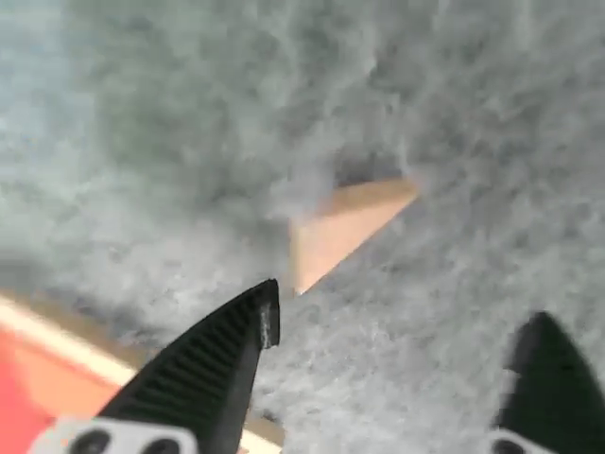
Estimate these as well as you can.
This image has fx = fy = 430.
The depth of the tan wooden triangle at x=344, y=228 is 4.8 in.
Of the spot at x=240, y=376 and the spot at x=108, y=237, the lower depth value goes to the spot at x=240, y=376.
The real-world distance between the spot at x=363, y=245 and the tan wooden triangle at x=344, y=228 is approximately 0.4 in.
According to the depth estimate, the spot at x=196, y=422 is 3.1 in from the camera.
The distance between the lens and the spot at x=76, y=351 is 5.2 in.
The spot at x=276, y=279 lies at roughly 5.3 in from the camera.
